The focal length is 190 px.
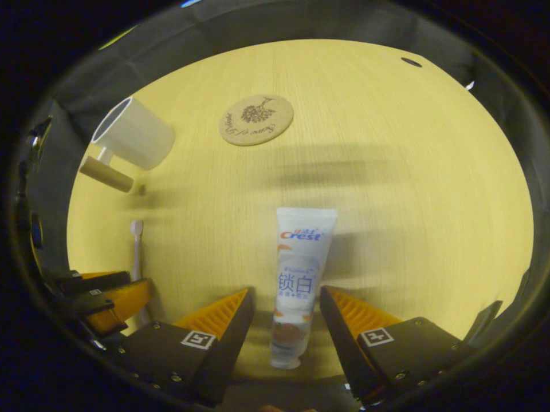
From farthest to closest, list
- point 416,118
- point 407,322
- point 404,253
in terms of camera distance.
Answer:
1. point 416,118
2. point 404,253
3. point 407,322

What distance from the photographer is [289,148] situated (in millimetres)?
204

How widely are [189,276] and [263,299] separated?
9.7cm

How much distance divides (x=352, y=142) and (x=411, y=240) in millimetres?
143

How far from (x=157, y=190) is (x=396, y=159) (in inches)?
12.76

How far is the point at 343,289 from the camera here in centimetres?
15.7

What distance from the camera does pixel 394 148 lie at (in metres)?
0.18

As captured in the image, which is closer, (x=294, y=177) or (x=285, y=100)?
(x=294, y=177)

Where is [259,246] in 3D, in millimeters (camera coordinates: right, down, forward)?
(-16, 48, 186)

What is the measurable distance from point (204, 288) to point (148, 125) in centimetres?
24.0

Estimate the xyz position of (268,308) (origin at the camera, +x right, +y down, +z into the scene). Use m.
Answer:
(-0.009, 0.123, 0.167)

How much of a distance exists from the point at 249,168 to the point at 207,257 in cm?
12.6

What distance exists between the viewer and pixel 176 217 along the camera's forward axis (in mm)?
215

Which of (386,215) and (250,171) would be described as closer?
(386,215)

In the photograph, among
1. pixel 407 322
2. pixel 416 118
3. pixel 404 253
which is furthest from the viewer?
pixel 416 118

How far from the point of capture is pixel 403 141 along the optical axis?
0.18 metres

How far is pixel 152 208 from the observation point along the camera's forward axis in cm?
23.0

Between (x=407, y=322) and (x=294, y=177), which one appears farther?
(x=294, y=177)

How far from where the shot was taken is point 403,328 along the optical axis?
0.183ft

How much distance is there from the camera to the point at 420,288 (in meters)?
0.14

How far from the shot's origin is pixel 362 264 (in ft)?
0.53

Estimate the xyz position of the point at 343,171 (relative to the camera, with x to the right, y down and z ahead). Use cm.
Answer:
(7.3, -4.2, 18.5)

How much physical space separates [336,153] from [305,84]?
153mm
